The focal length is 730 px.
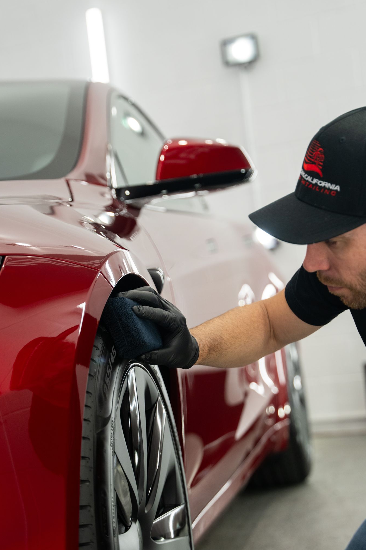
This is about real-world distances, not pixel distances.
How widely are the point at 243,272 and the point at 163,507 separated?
1074 millimetres

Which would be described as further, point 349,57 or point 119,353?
point 349,57

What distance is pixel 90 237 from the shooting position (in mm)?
1030

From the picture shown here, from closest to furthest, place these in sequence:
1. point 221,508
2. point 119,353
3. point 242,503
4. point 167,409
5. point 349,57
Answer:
point 119,353 → point 167,409 → point 221,508 → point 242,503 → point 349,57

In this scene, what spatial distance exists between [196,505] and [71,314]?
724 millimetres

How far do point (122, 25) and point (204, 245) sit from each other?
3380mm

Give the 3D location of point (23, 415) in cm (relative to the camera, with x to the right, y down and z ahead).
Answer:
(-17, 15, 79)

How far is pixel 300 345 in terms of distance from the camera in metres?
4.55

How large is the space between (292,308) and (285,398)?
1.00 meters

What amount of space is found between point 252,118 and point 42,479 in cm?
401

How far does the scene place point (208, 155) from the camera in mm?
1743

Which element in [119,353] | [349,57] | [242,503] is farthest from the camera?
[349,57]

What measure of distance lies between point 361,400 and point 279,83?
201 centimetres

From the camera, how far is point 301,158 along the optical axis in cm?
450

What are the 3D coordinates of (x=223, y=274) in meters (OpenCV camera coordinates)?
(0.11, 0.00, 1.88)

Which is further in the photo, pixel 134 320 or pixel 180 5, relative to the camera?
pixel 180 5

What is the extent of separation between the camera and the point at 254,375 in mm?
2080

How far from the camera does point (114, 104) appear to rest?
1945 millimetres

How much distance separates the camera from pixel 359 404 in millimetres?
4414

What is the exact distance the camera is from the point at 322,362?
4474mm

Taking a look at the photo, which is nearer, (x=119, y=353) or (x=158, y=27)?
(x=119, y=353)

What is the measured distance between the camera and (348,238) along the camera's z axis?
1283mm

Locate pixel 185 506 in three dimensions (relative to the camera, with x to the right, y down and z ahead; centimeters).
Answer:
(0, 39, 121)
